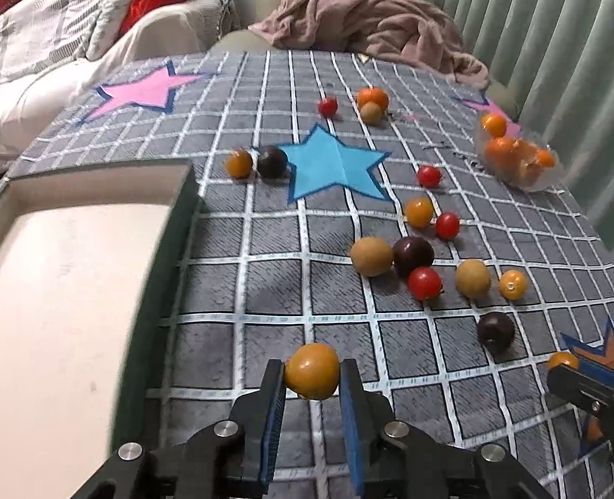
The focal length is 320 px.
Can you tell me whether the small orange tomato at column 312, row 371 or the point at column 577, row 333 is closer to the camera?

The small orange tomato at column 312, row 371

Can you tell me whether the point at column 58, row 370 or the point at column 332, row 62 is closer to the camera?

The point at column 58, row 370

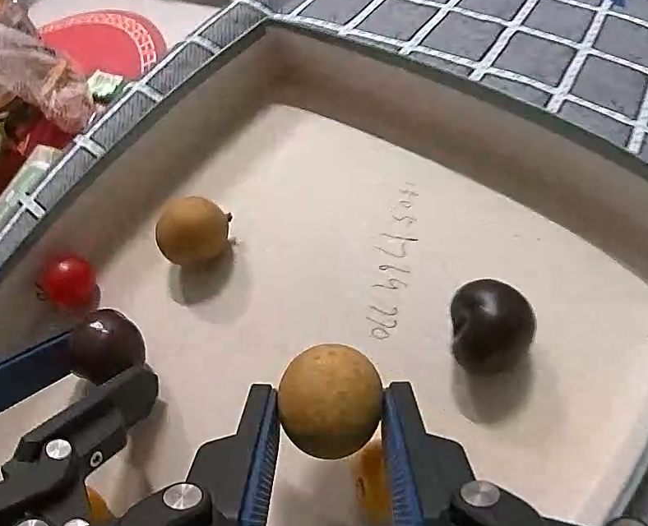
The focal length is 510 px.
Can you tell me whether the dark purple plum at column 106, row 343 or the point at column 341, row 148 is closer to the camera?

The dark purple plum at column 106, row 343

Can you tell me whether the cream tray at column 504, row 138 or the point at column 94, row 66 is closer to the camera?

The cream tray at column 504, row 138

